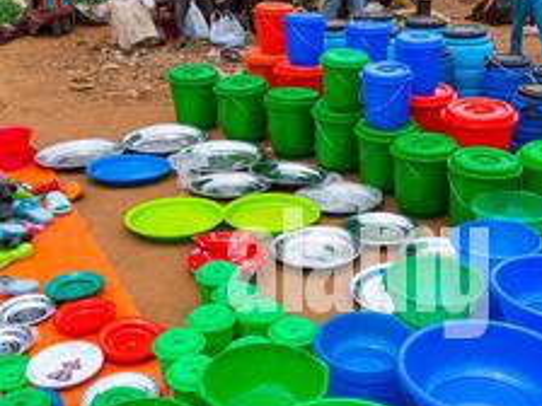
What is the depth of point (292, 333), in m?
2.858
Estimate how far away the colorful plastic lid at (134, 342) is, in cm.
317.5
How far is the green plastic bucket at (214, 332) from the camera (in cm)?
300.0
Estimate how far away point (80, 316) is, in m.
3.316
